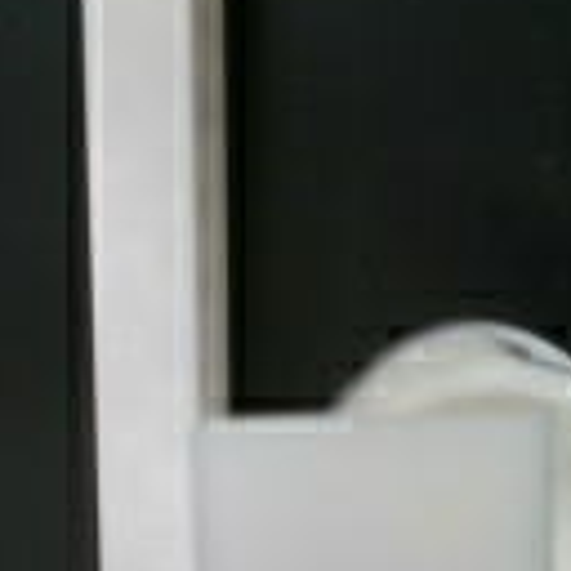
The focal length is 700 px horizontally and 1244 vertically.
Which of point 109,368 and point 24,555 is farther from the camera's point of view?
point 24,555

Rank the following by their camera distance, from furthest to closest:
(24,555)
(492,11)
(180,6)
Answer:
(24,555)
(492,11)
(180,6)

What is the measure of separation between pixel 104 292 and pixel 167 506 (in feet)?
0.088

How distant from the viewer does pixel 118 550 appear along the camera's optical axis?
14.4 cm

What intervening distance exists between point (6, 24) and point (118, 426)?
0.066 meters

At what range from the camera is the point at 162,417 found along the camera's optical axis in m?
0.141

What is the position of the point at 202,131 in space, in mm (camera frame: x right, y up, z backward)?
(-17, 18, -146)

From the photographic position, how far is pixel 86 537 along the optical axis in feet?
0.583

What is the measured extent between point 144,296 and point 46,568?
65 mm

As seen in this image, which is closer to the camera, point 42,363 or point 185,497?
point 185,497

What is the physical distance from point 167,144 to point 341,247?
0.046m

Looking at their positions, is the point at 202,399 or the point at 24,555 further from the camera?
the point at 24,555

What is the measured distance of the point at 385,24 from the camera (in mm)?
160

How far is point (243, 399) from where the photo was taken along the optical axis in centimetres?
17.1

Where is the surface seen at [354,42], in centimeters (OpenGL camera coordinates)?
(1.6, 3.1, -16.1)

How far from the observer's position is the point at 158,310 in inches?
5.50

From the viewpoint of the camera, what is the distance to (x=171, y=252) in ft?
0.454

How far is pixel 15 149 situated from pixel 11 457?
0.140 feet

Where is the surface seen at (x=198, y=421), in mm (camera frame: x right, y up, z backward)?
(-17, -15, -142)

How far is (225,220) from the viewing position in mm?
166

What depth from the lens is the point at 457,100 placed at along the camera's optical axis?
0.159 m

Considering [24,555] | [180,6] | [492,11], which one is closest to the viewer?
[180,6]
